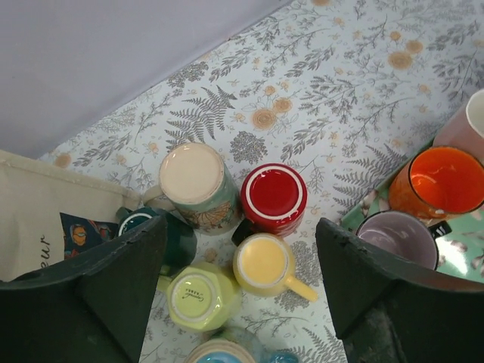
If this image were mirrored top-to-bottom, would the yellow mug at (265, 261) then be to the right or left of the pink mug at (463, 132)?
left

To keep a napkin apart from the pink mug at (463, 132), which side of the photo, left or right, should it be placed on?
left

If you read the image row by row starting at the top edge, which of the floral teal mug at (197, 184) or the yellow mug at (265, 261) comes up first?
the floral teal mug

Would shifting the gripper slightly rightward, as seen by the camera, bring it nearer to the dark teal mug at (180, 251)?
no

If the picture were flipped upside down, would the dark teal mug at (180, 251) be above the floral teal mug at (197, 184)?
yes

